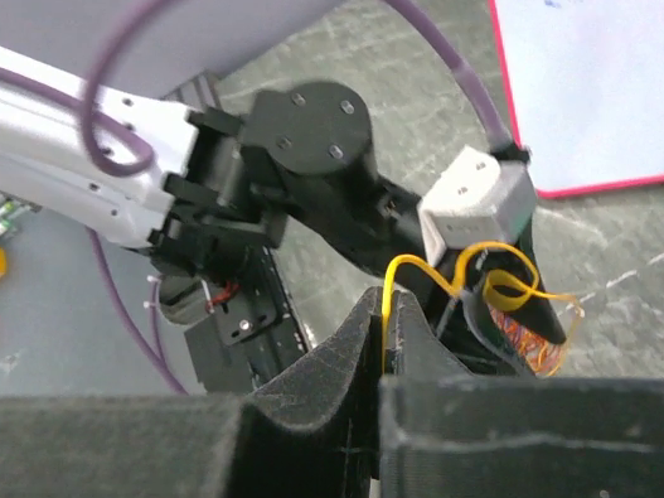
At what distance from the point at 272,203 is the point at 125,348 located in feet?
1.365

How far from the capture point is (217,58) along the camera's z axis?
2.545 ft

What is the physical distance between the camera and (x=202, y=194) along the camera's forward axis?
35.2cm

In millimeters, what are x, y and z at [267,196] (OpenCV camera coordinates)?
(-38, -32, 341)

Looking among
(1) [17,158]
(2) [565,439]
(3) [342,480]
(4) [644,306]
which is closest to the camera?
(2) [565,439]

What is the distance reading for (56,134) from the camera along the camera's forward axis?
33.5cm

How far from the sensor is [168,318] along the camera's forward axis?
66.8 centimetres

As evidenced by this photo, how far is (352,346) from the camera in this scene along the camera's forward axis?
100 mm

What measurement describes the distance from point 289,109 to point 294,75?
46.0 centimetres

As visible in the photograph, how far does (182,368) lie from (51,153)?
0.352 meters

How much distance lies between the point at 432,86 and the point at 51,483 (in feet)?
2.111

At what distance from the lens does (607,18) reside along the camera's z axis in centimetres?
43.4

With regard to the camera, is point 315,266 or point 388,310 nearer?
point 388,310

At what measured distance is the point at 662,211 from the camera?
0.473m

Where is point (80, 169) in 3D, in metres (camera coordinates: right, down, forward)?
(-0.151, -0.049, 0.356)

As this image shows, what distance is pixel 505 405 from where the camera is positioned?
0.032 metres

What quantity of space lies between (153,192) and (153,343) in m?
0.363

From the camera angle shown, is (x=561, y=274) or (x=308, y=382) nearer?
(x=308, y=382)

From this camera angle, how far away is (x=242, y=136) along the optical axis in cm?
29.2

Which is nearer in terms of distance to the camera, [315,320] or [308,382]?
[308,382]

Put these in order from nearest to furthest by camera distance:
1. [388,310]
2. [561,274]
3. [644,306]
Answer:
[388,310], [644,306], [561,274]

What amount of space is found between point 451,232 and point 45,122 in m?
0.238

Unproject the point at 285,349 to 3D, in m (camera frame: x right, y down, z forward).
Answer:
(-0.046, 0.106, 0.593)
